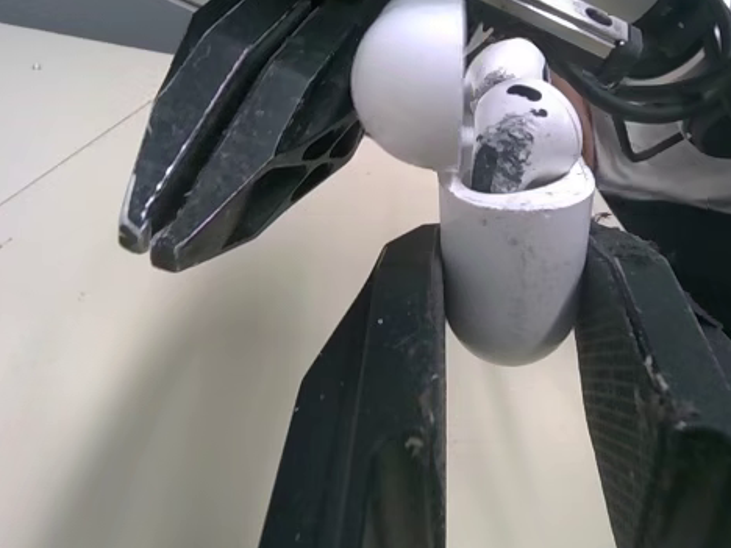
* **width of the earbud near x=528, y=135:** 1.4 centimeters
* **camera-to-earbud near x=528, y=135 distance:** 8.0 centimeters
